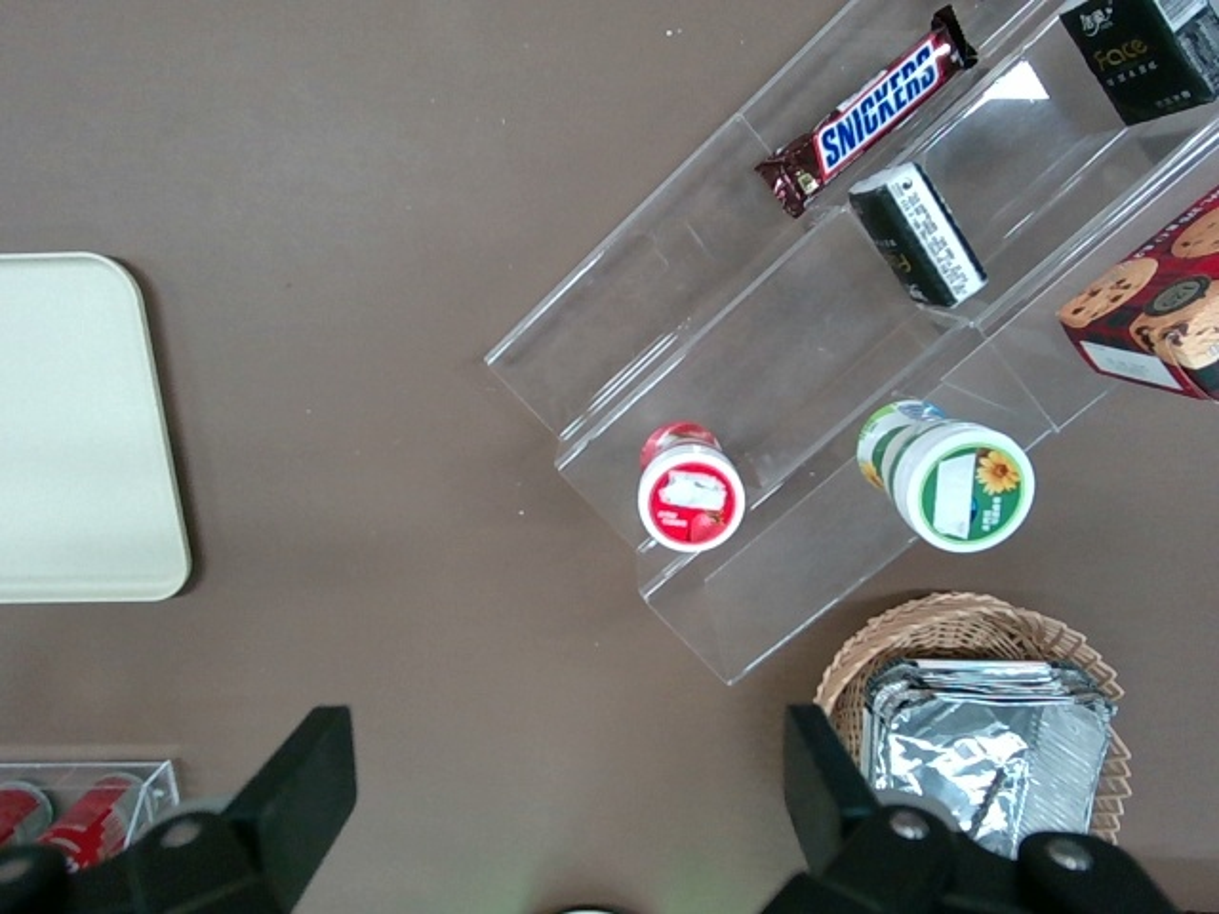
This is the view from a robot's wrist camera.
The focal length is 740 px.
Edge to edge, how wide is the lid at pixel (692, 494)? About 5cm
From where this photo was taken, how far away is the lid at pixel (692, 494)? About 38cm
